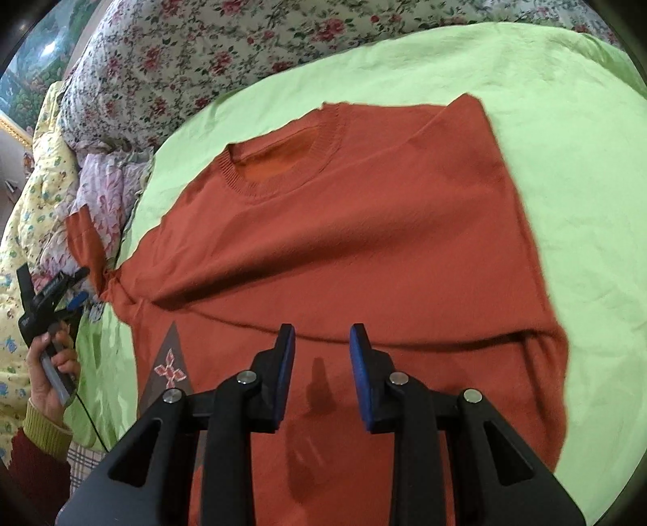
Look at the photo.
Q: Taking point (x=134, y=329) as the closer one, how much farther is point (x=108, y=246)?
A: 0.123 metres
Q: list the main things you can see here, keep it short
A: sweater, sheet, floral pillows, black gripper jaws, a hand holding a black device
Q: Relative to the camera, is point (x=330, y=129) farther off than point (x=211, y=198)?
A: no
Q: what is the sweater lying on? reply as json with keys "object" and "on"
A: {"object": "sweater", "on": "green sheet"}
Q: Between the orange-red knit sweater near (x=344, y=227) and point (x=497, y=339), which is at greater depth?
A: the orange-red knit sweater near (x=344, y=227)
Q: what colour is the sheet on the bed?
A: light green
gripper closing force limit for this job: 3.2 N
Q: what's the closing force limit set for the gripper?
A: the gripper's closing force limit is 3.2 N.
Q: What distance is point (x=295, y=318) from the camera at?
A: 0.189 metres
